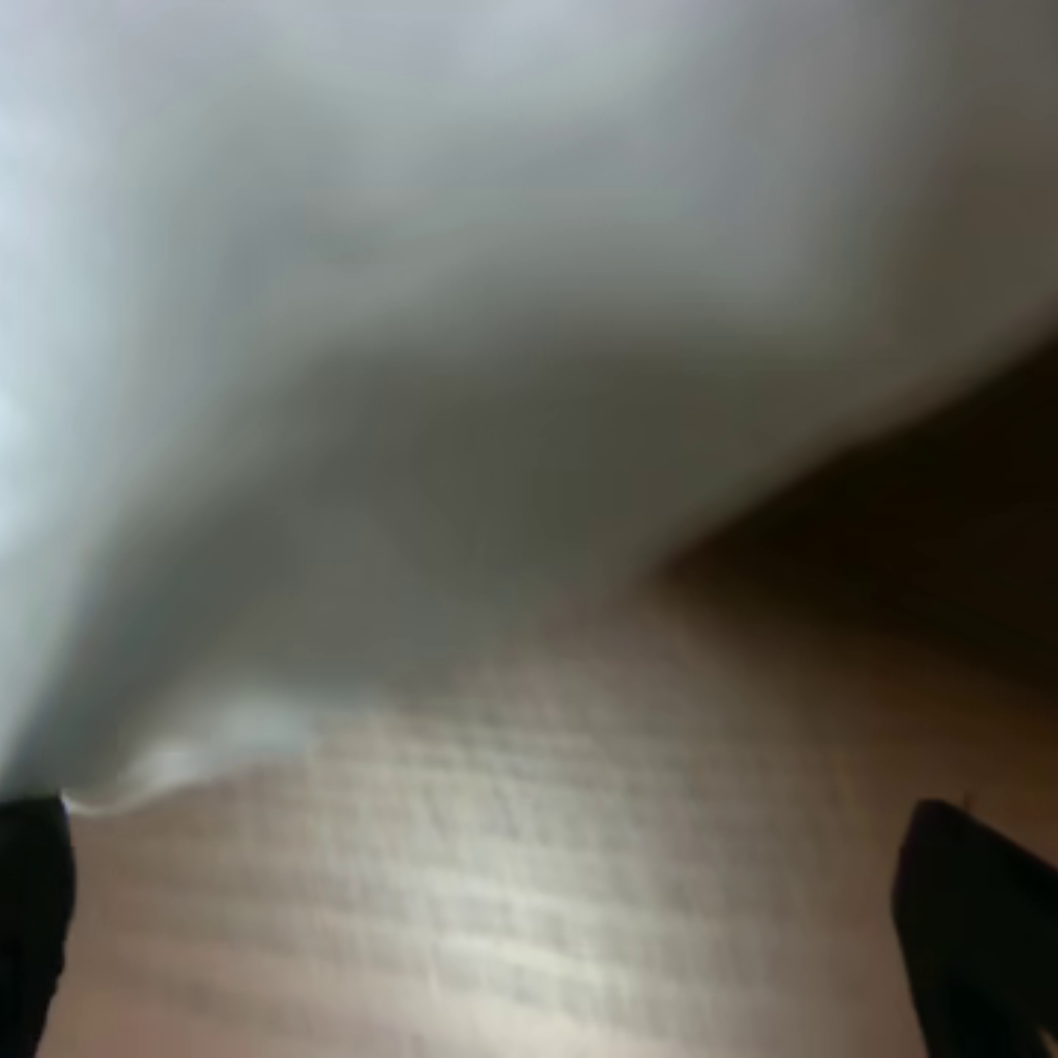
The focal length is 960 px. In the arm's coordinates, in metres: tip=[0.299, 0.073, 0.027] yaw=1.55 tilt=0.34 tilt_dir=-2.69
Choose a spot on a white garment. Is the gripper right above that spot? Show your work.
White garment: pixel (171, 348)
Spot straight below the gripper: (529, 741)
Offset right in the image ≈ -0.050 m
Offset up in the image ≈ 0.054 m
Image right, in the arm's axes = (cos(yaw), sin(yaw)) = (cos(1.55), sin(1.55)) = (0.021, 1.000)
Image up, in the arm's axes = (-sin(yaw), cos(yaw)) = (-1.000, 0.021)
Move = offset right * image right + offset up * image up = -0.050 * (0.021, 1.000) + 0.054 * (-1.000, 0.021) = (-0.055, -0.049) m
Target = tip + move = (0.299, 0.073) + (-0.055, -0.049) = (0.244, 0.024) m
Length of the move = sqrt((-0.055)^2 + (-0.049)^2) = 0.074 m
Lined up (within 0.02 m)? 0.074 >= 0.02, so no
